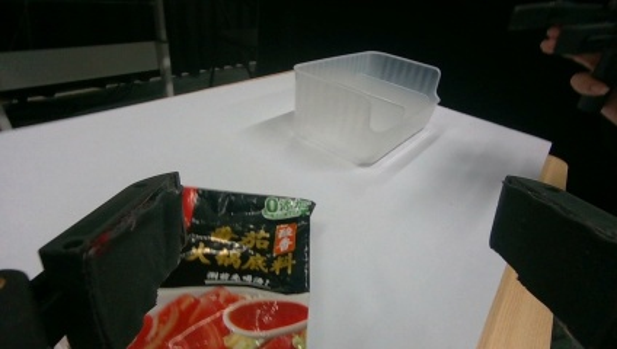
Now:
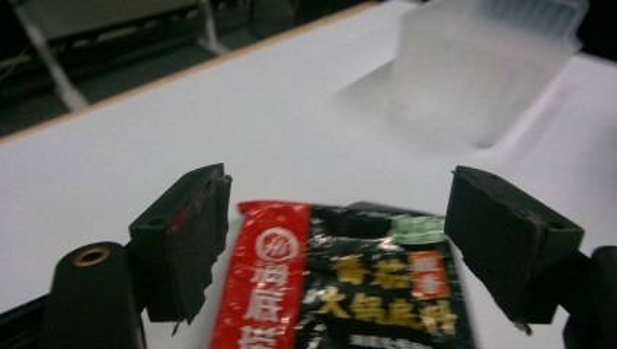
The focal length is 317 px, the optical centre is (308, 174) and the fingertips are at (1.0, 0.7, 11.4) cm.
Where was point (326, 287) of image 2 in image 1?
[198, 243]
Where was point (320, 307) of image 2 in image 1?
[190, 256]
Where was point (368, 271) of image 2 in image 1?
[237, 235]
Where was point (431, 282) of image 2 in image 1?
[284, 243]
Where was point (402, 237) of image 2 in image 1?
[270, 214]
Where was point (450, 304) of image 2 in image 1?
[292, 255]
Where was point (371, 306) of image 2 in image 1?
[232, 256]
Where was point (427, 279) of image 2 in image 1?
[282, 242]
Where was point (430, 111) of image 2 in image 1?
[323, 139]
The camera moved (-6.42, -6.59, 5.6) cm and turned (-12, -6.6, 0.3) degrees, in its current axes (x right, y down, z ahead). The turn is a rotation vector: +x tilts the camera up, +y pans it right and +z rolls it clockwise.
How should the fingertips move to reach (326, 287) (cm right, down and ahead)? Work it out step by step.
Same point in image 1: (198, 243)
Lens distortion: small
Corrected for the turn = (198, 243) rotated by (12, 6.6, -0.3) degrees = (240, 175)
Parallax in y = 175 - 287 = -112 px
Pixels from centre = 175 - 174 = 1 px
Depth = (focal length * move down - pixels from centre * move ahead) / parallax = (317 * (-6.59) - 1 * 5.6) / (-112) = (-2089.03 - 5.6) / (-112) = -2094.63 / (-112) = 18.7 cm
Right of the camera = (x - centre x) * depth / focal length = (326 - 308) * 18.7 / 317 = 1.1 cm
Down from the camera = (y - centre y) * depth / focal length = (287 - 174) * 18.7 / 317 = 6.7 cm
From the fingertips = (right, down, depth) - fingertips = (1.1, 6.7, 18.7) - (1.0, 0.7, 11.4) = (0.1, 6.0, 7.3) cm
Would the fingertips close on that exact spot? no
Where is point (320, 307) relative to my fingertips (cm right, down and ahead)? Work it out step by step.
Same point in image 1: (190, 256)
Lens distortion: small
Corrected for the turn = (190, 256) rotated by (12, 6.6, -0.3) degrees = (233, 187)
Parallax in y = 187 - 307 = -120 px
Pixels from centre = 187 - 174 = 13 px
Depth = (focal length * move down - pixels from centre * move ahead) / parallax = (317 * (-6.59) - 13 * 5.6) / (-120) = (-2089.03 - 72.8) / (-120) = -2161.83 / (-120) = 18.0 cm
Right of the camera = (x - centre x) * depth / focal length = (320 - 308) * 18.0 / 317 = 0.7 cm
Down from the camera = (y - centre y) * depth / focal length = (307 - 174) * 18.0 / 317 = 7.6 cm
From the fingertips = (right, down, depth) - fingertips = (0.7, 7.6, 18.0) - (1.0, 0.7, 11.4) = (-0.3, 6.9, 6.6) cm
Would the fingertips close on that exact spot? no
